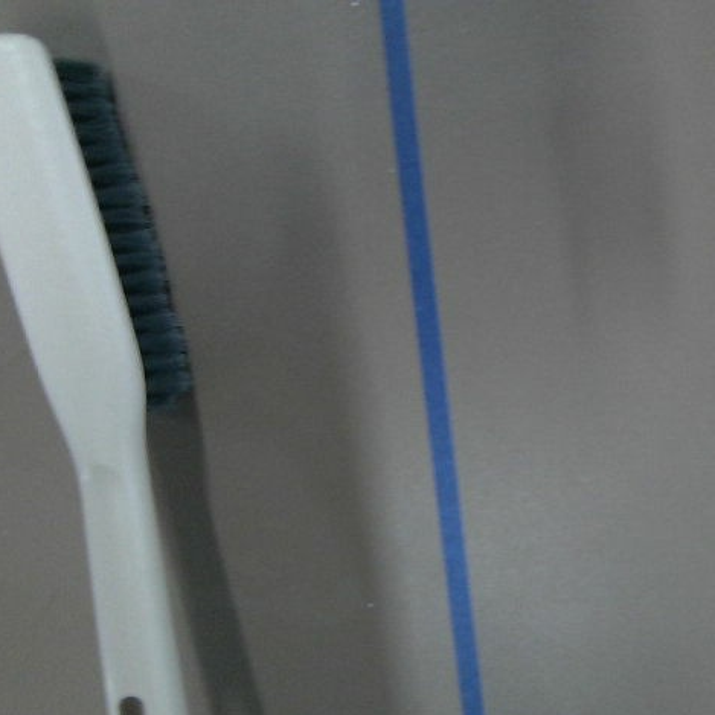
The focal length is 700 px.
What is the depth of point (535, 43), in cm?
28.5
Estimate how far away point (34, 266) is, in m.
0.255
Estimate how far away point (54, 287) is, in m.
0.255
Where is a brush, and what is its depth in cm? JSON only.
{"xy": [63, 197], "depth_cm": 25.3}
